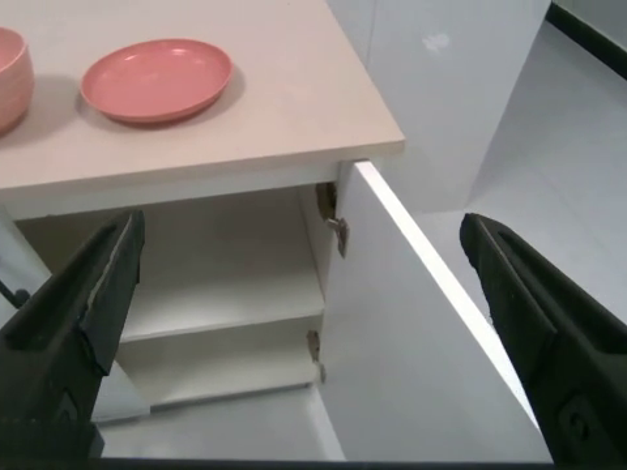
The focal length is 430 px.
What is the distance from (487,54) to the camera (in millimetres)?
1127

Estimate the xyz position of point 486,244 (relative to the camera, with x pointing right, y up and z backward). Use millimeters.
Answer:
(46, -3, -118)

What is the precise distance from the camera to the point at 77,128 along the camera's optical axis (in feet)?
1.466

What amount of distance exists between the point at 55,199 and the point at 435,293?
1.269 ft

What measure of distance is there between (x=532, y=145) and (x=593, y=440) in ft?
6.351

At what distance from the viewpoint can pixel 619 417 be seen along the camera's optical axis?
0.242 feet

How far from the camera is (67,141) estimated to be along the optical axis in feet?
1.413

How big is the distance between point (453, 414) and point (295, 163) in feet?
0.948

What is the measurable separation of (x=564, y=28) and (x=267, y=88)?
242.8 cm

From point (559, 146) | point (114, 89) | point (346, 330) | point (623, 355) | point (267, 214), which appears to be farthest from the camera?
point (559, 146)

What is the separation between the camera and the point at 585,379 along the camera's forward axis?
81 mm

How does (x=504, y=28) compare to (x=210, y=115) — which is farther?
(x=504, y=28)

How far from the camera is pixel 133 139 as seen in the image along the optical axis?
0.440 meters

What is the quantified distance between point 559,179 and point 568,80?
0.671 metres

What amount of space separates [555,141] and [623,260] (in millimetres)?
572

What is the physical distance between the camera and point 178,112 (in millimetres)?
447

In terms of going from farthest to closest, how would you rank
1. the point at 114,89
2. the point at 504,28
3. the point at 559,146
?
the point at 559,146, the point at 504,28, the point at 114,89

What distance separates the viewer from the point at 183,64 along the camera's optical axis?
1.767 feet

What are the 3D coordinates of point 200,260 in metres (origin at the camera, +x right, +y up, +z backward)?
(-0.217, -0.048, -0.809)

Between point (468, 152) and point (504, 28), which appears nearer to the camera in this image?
point (504, 28)

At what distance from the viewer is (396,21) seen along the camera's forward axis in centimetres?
99.7

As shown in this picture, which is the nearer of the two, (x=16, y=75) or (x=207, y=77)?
(x=16, y=75)

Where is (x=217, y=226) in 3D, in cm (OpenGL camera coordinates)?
(-19.5, 1.8, -85.8)
